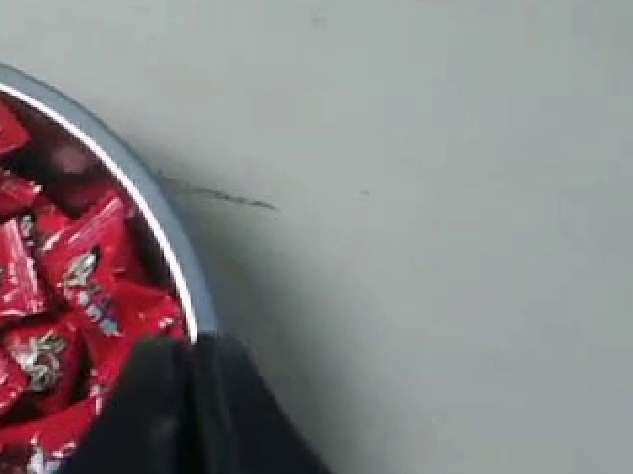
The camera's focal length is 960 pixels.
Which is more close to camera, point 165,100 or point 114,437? point 114,437
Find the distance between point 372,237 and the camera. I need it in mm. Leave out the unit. 295
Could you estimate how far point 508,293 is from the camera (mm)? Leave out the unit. 289
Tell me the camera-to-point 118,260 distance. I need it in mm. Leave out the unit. 251
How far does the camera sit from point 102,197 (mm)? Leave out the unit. 262
